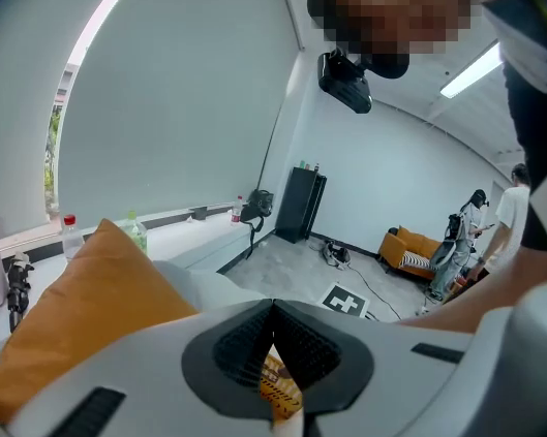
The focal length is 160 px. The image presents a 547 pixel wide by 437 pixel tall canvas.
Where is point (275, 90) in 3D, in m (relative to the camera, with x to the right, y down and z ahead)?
(0.024, -1.294, 1.318)

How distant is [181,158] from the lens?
69.7cm

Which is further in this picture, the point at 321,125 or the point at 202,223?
the point at 321,125

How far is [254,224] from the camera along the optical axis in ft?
4.688

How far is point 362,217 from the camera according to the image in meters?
2.437

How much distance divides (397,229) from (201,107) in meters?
3.075

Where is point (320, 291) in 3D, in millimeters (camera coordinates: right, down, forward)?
(408, 641, 1253)

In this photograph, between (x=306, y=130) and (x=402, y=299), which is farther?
(x=306, y=130)

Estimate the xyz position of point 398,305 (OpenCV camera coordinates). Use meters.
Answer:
(1.331, 0.913, 1.255)

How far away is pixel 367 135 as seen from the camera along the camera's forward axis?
2183 millimetres

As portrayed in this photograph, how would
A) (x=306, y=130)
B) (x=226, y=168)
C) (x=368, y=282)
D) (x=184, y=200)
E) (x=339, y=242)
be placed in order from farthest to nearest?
(x=339, y=242) > (x=306, y=130) > (x=368, y=282) > (x=226, y=168) > (x=184, y=200)

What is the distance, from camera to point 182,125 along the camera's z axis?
62.2 centimetres

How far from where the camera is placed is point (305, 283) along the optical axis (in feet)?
4.318

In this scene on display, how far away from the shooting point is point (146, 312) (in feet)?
0.552

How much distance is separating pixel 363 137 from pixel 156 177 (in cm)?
281.6

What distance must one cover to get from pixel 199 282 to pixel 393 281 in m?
2.368

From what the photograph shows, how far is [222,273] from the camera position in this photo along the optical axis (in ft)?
3.615

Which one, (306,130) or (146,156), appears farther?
(306,130)

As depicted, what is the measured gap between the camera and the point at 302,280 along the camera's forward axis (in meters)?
1.357

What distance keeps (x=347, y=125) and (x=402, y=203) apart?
1599mm

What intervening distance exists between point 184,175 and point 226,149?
40.1cm

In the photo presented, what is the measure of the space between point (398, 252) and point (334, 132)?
211.7cm

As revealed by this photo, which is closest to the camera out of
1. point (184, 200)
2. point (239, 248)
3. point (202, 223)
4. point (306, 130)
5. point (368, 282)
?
point (184, 200)
